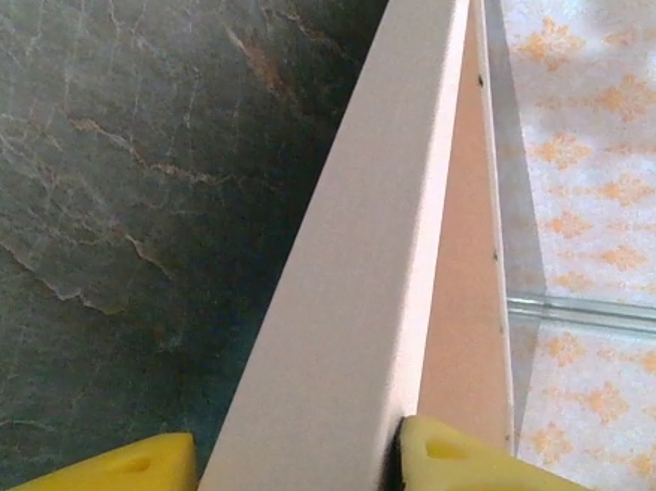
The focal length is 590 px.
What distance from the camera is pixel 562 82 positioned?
0.571m

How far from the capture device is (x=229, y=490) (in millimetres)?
75

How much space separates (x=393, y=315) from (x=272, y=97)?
0.142 m

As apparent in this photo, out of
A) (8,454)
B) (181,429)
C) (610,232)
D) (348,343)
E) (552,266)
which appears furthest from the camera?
(552,266)

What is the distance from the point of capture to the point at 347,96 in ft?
0.887

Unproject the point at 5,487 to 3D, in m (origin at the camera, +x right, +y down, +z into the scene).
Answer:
(-0.076, 0.057, 0.133)

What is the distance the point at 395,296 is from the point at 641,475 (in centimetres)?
83.7

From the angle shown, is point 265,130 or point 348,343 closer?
point 348,343

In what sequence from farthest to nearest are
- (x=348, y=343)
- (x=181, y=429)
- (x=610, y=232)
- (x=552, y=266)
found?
(x=552, y=266) → (x=610, y=232) → (x=181, y=429) → (x=348, y=343)

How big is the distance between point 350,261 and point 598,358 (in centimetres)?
87.9

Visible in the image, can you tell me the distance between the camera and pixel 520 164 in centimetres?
65.3

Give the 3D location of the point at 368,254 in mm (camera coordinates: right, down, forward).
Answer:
(7, 2, 107)

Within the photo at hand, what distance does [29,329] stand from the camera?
135 millimetres

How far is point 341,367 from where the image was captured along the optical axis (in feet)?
0.291

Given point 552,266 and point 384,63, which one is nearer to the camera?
point 384,63

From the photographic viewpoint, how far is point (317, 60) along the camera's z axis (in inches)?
9.60

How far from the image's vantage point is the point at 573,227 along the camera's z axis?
2.493 feet

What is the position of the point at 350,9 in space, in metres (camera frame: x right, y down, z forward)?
(0.010, -0.107, 0.266)

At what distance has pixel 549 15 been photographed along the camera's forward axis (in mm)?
514

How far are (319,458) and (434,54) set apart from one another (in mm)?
118

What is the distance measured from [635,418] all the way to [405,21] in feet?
2.658
